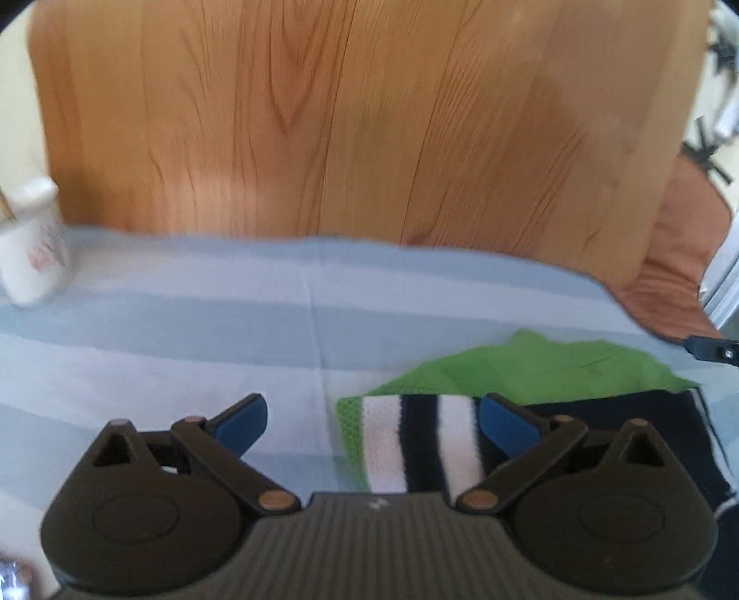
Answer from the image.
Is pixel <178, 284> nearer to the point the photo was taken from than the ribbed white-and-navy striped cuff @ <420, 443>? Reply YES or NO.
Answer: NO
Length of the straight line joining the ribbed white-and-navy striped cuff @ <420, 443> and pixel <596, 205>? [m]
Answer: ~0.371 m
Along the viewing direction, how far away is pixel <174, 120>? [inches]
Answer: ~8.8 in
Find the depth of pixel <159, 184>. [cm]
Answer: ~26.0 cm
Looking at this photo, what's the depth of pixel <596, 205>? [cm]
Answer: ~35.8 cm
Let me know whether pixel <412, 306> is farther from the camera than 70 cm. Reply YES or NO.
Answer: NO
